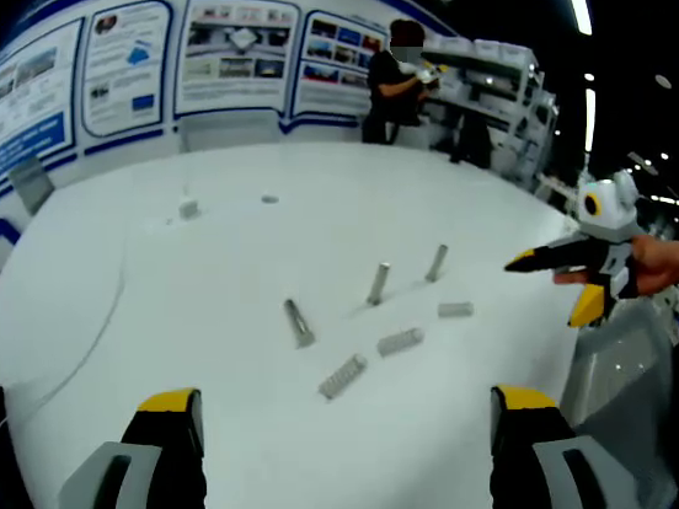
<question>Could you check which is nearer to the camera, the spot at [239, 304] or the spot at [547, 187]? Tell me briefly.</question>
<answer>I'd say the spot at [239, 304].</answer>
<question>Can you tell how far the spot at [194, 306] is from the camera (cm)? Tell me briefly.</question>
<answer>Maybe 26.1 cm.</answer>
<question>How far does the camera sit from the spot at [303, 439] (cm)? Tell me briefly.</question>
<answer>Maybe 16.8 cm.</answer>
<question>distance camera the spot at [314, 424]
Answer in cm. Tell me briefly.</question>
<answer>It's roughly 18.0 cm from the lens.</answer>
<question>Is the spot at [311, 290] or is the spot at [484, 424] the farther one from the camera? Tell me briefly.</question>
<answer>The spot at [311, 290] sits farther back.</answer>
